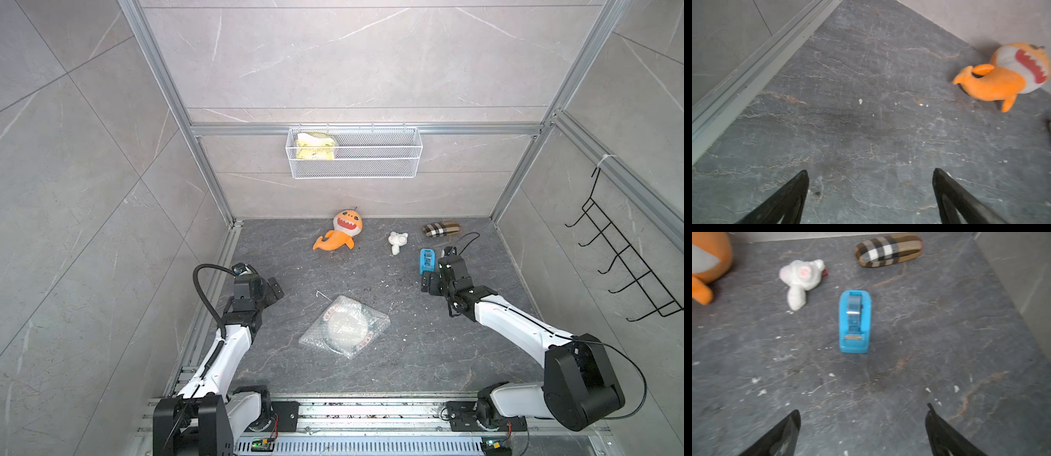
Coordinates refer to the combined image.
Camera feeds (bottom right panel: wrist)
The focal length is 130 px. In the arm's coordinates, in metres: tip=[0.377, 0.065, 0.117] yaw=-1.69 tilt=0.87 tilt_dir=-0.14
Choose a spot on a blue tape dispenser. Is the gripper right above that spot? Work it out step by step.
Blue tape dispenser: at (854, 323)
Going straight down, the gripper lands at: (864, 408)
Error right in the picture ≈ -0.018 m
Error up in the picture ≈ 0.118 m
Picture right, in the arm's axes = (cos(yaw), sin(yaw)) = (cos(-1.69), sin(-1.69)) = (-0.119, -0.993)
Picture up, in the arm's axes = (-sin(yaw), cos(yaw)) = (0.993, -0.119)
Move = error right × picture right + error up × picture up = -0.018 × (-0.119, -0.993) + 0.118 × (0.993, -0.119) = (0.119, 0.004) m
Goal = tip + move = (0.377, 0.065) + (0.119, 0.004) = (0.496, 0.069) m
Distance to move = √(0.119² + 0.004²) = 0.119 m
Lined up (within 0.02 m)? 0.119 ≥ 0.02, so no
